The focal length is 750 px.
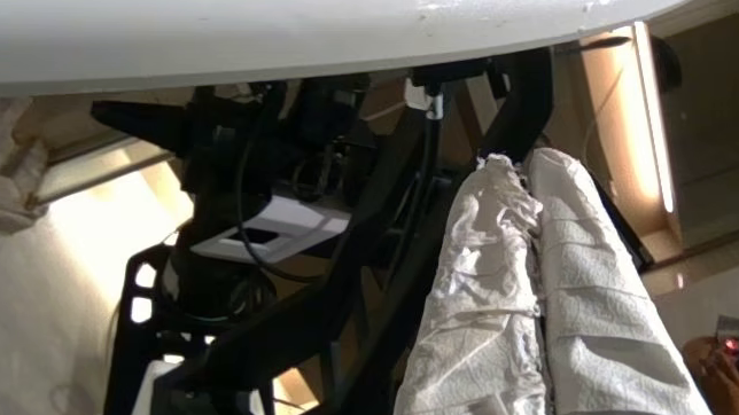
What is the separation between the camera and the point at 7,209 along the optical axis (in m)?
1.10

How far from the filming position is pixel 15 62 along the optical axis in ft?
0.30

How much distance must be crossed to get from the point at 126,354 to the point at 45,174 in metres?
0.60

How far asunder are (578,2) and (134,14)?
2.94 inches

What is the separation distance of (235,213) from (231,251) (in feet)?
0.15

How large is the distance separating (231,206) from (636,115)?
1237 millimetres

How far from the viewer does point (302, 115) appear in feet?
1.98

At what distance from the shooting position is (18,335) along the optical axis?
1.09 metres

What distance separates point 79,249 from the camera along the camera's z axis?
128.3 cm

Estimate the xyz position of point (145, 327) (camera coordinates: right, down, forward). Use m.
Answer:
(-0.195, 0.106, 0.686)

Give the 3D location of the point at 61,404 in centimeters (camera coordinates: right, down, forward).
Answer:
(-43.5, 28.2, 112.0)

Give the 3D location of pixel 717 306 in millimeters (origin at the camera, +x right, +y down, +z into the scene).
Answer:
(829, 237, 1708)

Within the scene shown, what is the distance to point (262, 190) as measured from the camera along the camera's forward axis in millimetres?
621

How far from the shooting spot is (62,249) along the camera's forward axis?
1.26 metres

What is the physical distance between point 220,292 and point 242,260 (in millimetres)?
41

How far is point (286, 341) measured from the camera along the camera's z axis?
0.39 meters

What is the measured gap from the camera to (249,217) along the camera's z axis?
63.1 centimetres
